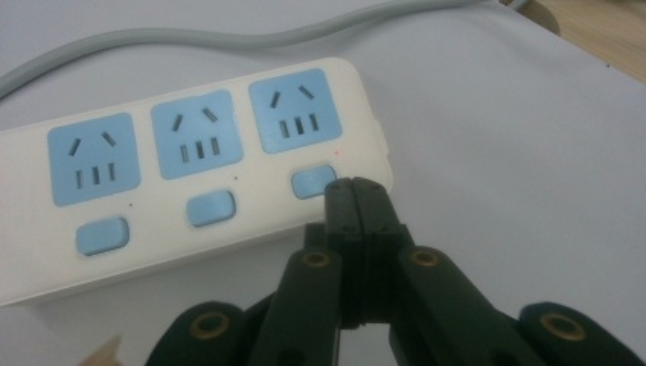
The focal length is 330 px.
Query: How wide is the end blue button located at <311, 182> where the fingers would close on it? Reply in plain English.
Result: For the end blue button located at <311, 182>, the width is 1.3cm.
